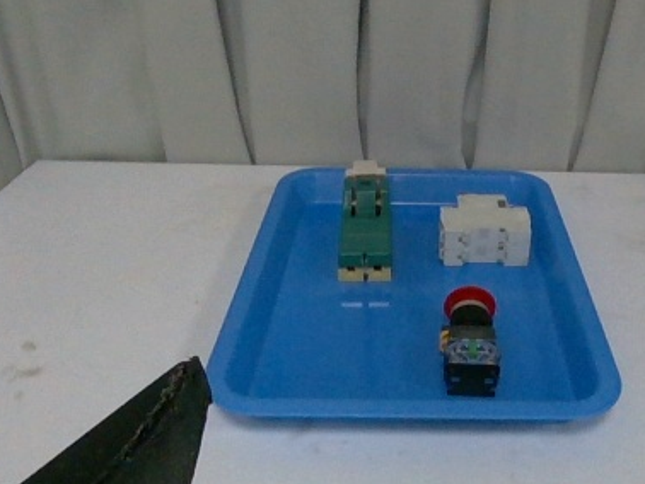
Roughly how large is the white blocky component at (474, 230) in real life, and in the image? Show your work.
Physical size ≈ 7.4 cm
Opposite edges: (441, 230), (529, 230)
Size in pixels = 529 - 441 = 88 px
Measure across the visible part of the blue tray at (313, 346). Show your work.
Physical size ≈ 26.0 cm
Opposite edges: (237, 293), (590, 297)
Size in pixels = √((590 - 237)² + (297 - 293)²) = 353 px
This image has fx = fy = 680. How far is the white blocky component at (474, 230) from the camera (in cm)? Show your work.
Depth = focal length · physical size / size in pixels = 680 · 7.4 / 88 = 57.2 cm
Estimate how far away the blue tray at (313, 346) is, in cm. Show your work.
Depth = focal length · physical size / size in pixels = 680 · 26.0 / 353 = 50.1 cm
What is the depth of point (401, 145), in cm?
72.0
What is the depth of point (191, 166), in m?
0.740
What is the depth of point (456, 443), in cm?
42.1
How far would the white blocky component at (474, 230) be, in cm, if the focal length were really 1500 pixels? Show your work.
Depth = focal length · physical size / size in pixels = 1500 · 7.4 / 88 = 126.1 cm
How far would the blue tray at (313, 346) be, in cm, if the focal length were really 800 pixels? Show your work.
Depth = focal length · physical size / size in pixels = 800 · 26.0 / 353 = 58.9 cm
